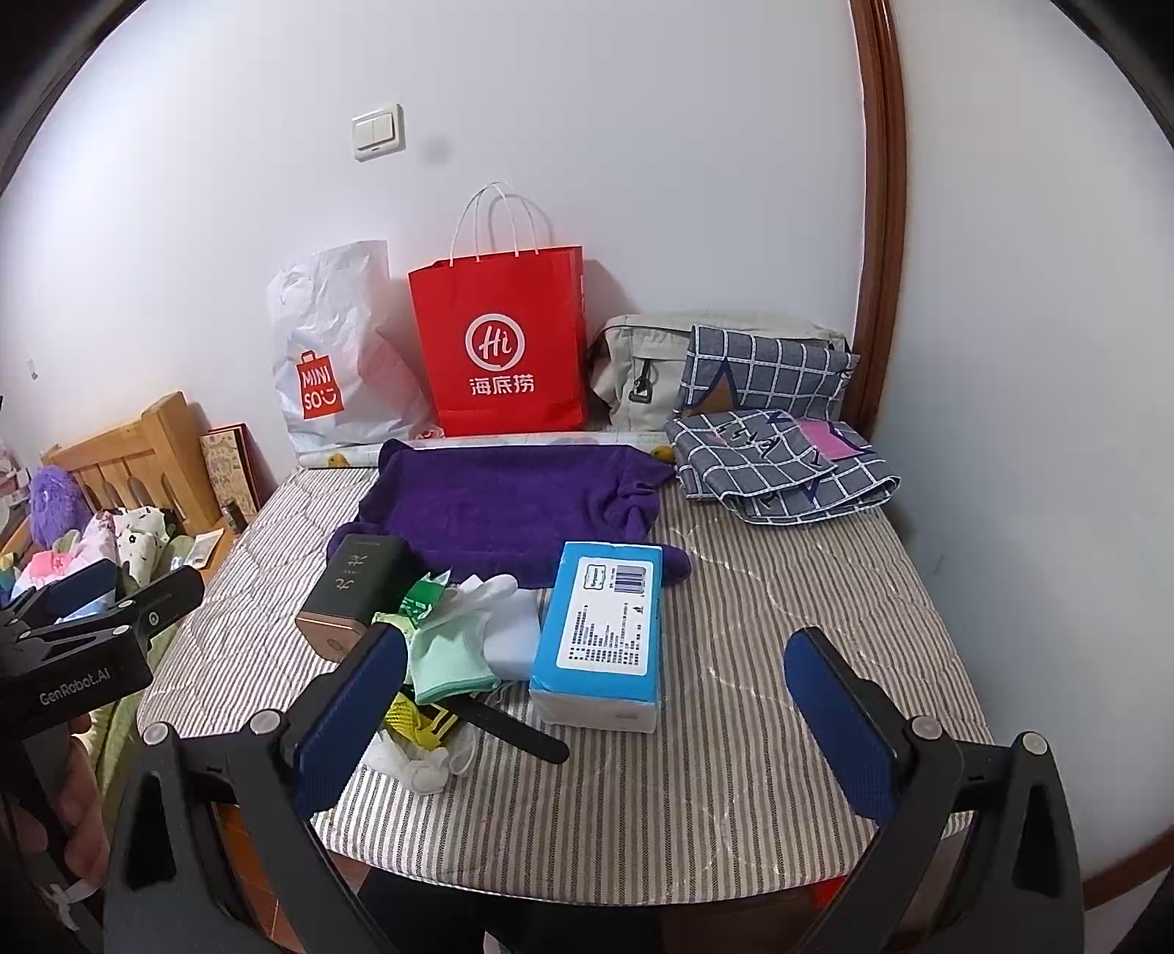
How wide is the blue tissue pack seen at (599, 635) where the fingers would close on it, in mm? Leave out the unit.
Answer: 89
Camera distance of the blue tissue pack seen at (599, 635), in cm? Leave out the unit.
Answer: 32.6
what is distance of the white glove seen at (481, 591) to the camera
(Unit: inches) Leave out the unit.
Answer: 13.5
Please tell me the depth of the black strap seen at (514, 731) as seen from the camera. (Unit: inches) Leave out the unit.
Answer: 12.5
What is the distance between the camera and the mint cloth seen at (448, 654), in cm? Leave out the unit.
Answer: 31.2
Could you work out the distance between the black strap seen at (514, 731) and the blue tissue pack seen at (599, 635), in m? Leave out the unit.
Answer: 0.104
